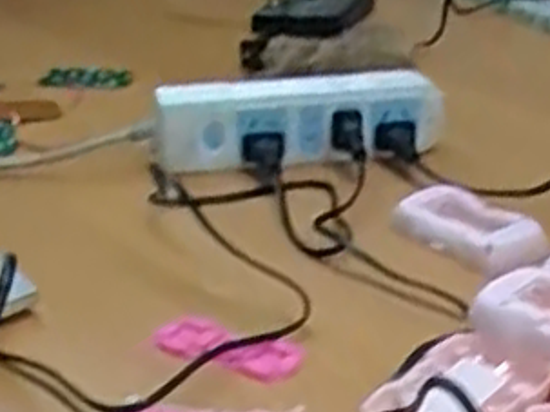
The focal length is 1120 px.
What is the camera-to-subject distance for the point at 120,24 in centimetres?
112.2

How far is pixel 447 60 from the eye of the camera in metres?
0.987

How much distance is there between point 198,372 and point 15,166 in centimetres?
31.5

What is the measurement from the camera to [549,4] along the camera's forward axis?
1.127 meters

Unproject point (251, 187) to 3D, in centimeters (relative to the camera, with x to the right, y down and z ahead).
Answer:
(-1.5, -1.2, 72.2)

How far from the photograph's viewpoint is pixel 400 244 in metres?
0.634

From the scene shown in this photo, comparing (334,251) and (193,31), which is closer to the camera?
(334,251)

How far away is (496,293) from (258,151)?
0.864ft

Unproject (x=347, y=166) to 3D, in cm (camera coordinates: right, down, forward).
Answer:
(4.8, -2.6, 74.6)

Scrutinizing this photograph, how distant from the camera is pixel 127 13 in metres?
1.130

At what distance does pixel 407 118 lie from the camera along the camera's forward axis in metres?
0.766

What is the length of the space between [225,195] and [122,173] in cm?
7.8

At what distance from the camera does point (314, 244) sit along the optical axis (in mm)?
636

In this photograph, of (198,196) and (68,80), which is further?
(68,80)

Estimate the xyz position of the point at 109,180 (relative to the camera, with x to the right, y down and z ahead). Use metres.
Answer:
(-0.108, -0.016, 0.738)

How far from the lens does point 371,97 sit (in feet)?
2.497

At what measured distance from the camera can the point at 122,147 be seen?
2.491 ft

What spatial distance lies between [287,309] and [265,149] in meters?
0.211

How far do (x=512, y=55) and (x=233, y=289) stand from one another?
55.4cm

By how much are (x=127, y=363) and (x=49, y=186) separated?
23.1 cm

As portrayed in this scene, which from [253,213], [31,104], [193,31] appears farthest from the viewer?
[193,31]

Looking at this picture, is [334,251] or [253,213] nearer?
[334,251]

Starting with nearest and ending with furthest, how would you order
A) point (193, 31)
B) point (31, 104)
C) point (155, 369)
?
point (155, 369) → point (31, 104) → point (193, 31)
